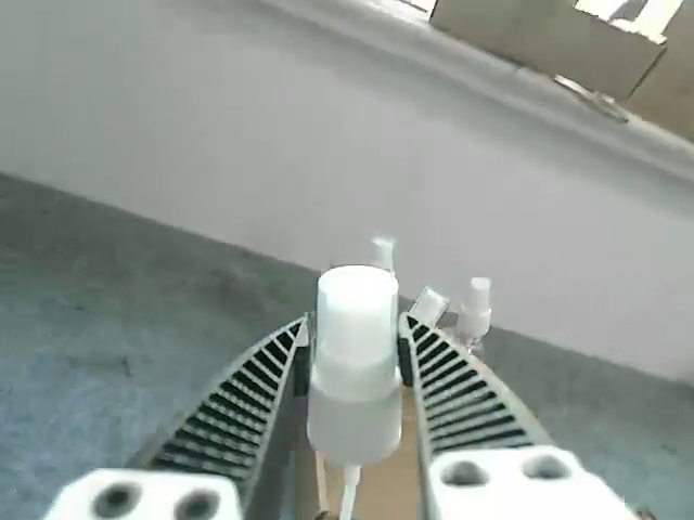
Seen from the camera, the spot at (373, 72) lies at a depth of 17.3 in.
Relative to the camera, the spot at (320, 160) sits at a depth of 19.2 in.
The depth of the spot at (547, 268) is 21.8 in.
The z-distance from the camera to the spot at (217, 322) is 16.7 in.
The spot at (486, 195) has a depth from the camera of 20.0 in.
